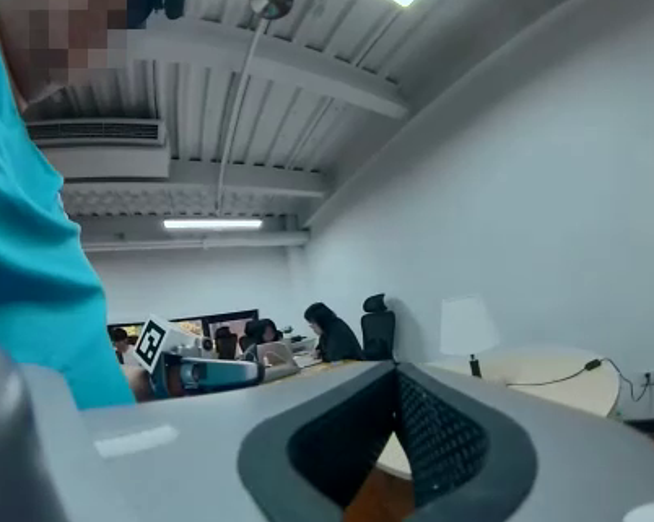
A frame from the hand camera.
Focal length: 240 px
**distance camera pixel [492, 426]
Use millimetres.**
It's 50 millimeters away.

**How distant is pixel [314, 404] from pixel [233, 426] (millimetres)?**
Roughly 26 millimeters.

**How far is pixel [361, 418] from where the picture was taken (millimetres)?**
The camera is 86 millimeters from pixel [361, 418].

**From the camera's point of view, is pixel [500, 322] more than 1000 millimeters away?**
Yes

